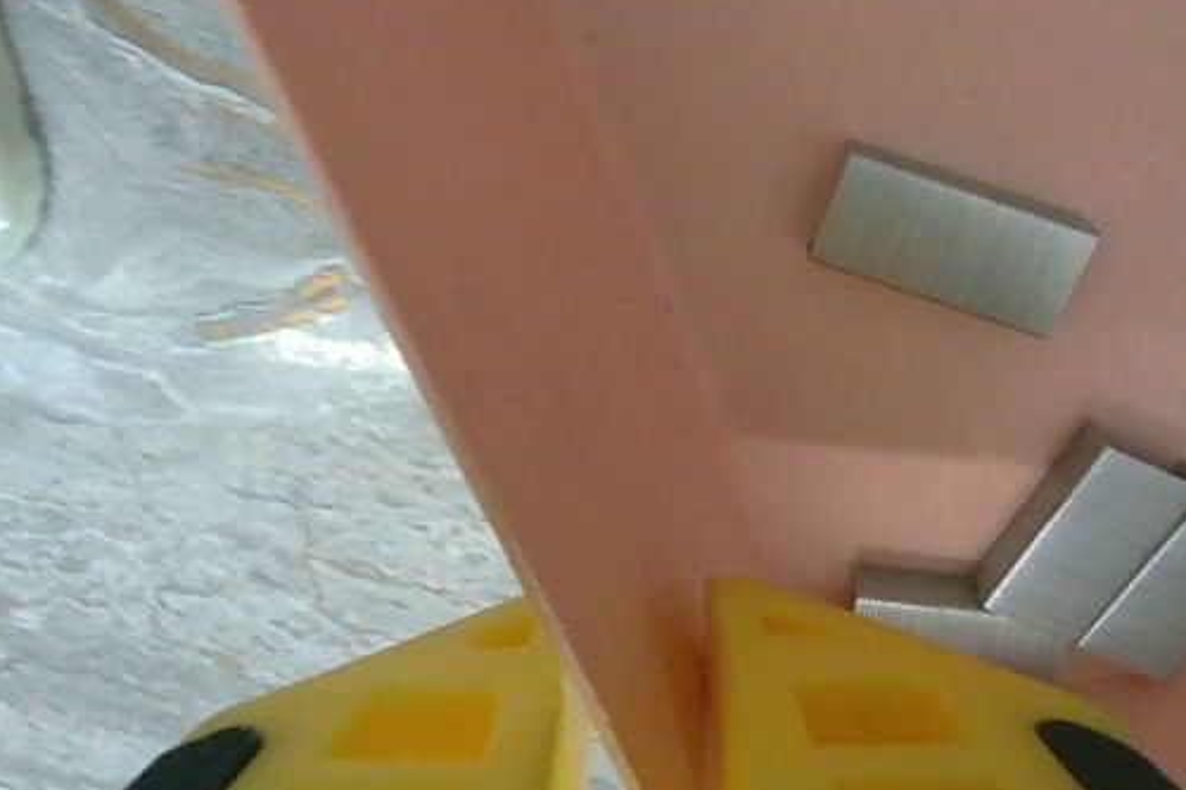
Estimate the width of the silver bar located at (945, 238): is it below 3cm?
a. No
b. Yes

b. Yes

Does the silver bar have to move left or right to be centred horizontally in the picture?
a. right
b. left

b. left

